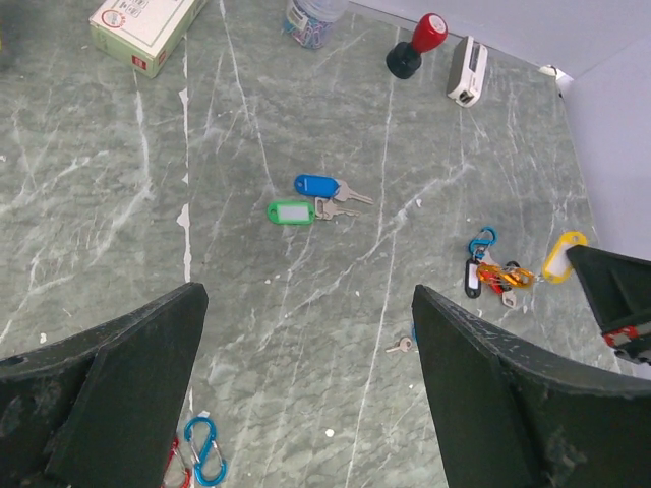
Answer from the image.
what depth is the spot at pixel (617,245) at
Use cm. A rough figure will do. 63 centimetres or so.
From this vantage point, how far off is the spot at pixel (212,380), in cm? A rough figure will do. 32 centimetres, roughly.
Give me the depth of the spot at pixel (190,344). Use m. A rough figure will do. I'd estimate 0.14 metres.
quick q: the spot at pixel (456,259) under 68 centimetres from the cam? Yep
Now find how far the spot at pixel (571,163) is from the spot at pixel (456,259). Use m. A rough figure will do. 0.32 metres or so.
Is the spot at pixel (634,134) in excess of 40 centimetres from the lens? Yep
